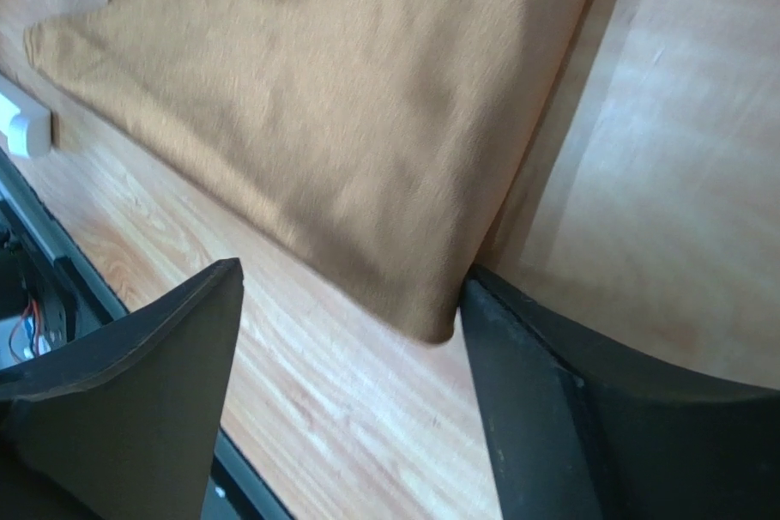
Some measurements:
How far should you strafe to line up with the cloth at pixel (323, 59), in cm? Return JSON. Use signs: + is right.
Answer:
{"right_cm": -1.0}
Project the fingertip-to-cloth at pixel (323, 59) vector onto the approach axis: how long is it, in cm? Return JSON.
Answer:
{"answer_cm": 6.5}
